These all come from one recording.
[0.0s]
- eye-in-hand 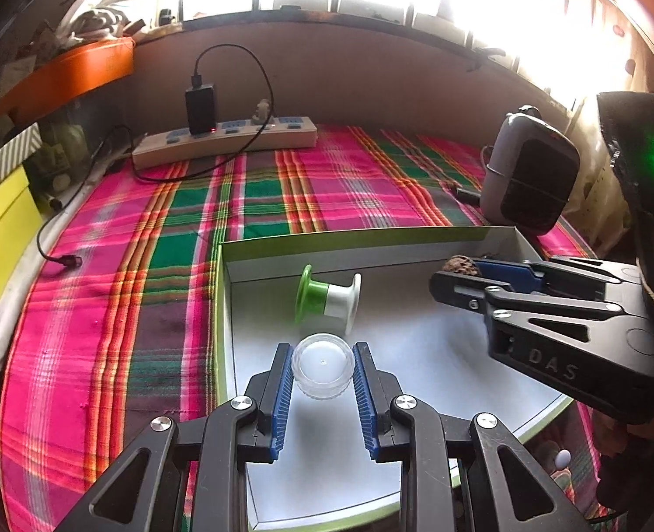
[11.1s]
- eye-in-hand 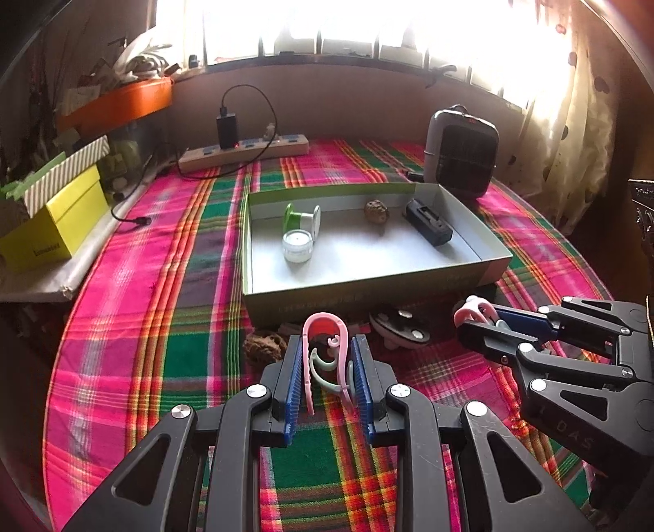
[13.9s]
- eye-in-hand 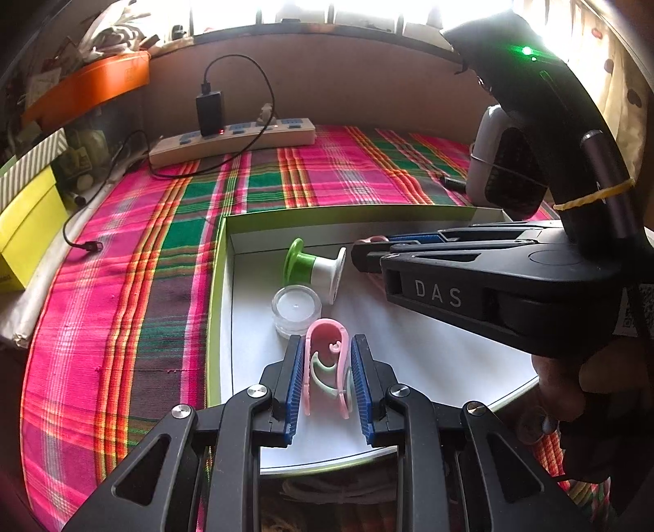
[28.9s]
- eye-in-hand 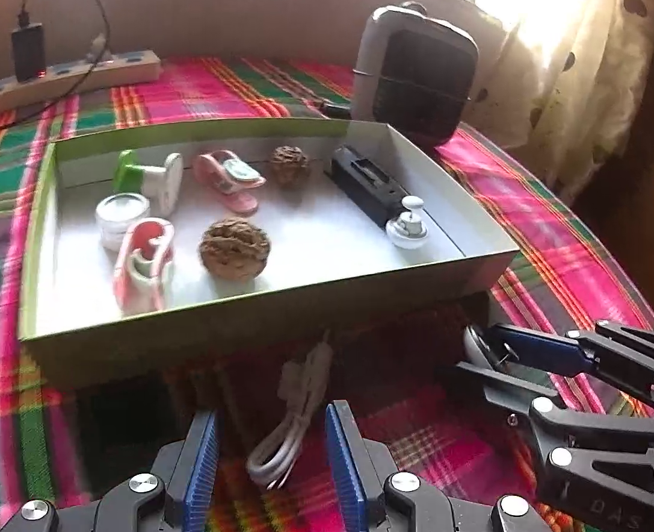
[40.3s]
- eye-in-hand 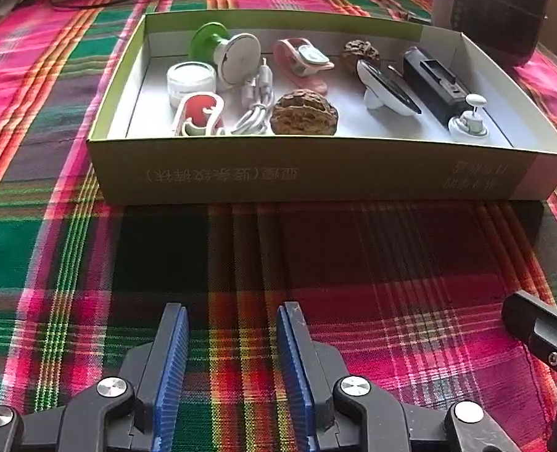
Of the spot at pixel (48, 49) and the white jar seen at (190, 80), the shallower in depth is the white jar seen at (190, 80).
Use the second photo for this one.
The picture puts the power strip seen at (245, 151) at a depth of 40.6cm.
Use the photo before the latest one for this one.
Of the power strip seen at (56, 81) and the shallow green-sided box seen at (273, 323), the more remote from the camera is the power strip.
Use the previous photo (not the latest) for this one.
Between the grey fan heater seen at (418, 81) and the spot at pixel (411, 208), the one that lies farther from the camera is the grey fan heater seen at (418, 81).
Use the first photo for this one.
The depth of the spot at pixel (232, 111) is 41.0cm.
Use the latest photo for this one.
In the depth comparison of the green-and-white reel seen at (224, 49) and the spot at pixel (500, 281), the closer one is the spot at pixel (500, 281).
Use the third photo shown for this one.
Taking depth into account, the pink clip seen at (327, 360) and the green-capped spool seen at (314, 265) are 5.4cm apart.
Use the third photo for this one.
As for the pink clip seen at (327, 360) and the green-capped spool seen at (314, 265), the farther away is the green-capped spool.
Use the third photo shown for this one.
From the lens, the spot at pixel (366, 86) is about 39.0cm away.
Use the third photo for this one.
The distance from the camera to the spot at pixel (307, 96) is 39.6cm.
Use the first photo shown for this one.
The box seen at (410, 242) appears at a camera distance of 18.2cm.
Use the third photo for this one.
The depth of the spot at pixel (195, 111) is 36.8cm.
